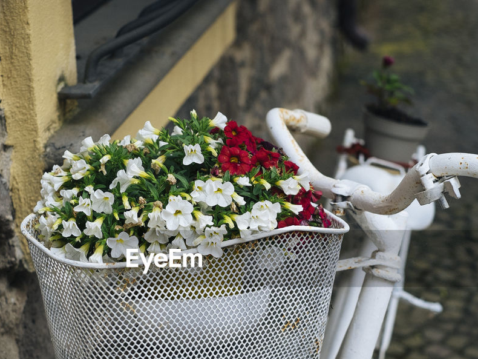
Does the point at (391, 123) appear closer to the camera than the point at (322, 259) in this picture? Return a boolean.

false

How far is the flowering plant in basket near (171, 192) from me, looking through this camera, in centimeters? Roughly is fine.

~110 cm

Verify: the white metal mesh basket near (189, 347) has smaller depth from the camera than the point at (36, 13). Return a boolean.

true

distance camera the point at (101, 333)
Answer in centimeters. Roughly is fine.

~112 cm

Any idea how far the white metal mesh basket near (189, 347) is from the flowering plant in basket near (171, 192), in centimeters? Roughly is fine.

~17 cm

